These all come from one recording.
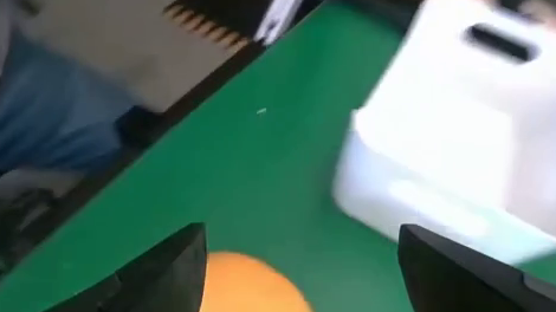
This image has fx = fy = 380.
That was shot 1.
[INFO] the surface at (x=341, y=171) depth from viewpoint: 258 mm
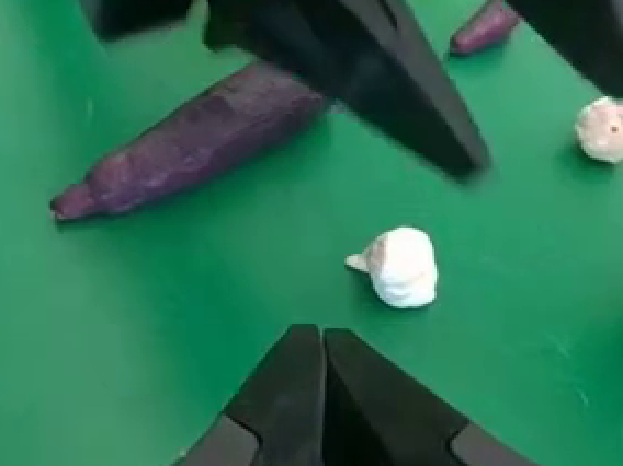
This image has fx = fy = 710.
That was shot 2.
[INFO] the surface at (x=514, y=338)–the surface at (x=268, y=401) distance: 262 mm
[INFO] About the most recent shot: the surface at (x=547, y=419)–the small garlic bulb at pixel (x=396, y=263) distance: 89 mm
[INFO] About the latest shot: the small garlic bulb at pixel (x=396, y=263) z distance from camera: 308 mm
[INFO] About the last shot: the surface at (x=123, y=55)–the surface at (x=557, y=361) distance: 280 mm
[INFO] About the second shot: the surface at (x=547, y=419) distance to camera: 300 mm
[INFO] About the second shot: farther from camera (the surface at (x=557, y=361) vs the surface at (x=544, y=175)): The surface at (x=544, y=175)
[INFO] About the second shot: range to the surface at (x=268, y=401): 78 mm
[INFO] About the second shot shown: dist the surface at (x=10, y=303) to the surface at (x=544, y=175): 273 mm
